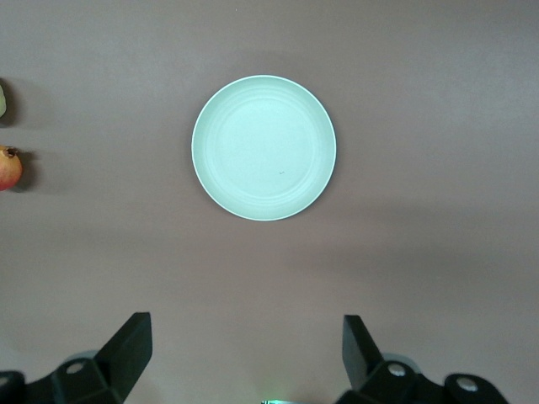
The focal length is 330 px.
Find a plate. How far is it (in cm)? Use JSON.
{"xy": [264, 145], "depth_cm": 52.6}
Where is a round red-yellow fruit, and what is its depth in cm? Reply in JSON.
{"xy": [10, 163], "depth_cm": 51.4}
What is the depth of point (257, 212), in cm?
53.8
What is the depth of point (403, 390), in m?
0.095
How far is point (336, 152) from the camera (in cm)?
52.9
